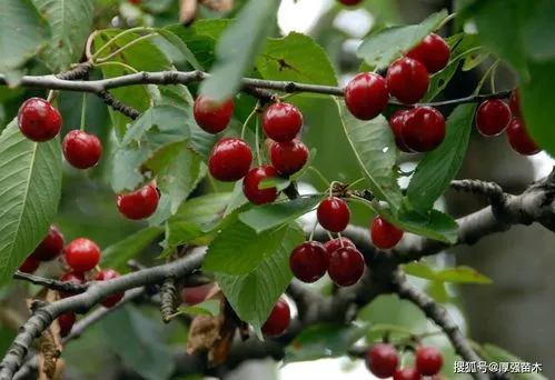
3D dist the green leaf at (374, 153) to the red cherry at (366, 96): 27 mm
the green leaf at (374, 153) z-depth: 621 mm
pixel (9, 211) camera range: 716 mm
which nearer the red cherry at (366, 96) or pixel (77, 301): the red cherry at (366, 96)
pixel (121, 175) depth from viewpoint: 643 mm
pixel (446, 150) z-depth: 648 mm
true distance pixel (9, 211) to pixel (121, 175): 95 mm
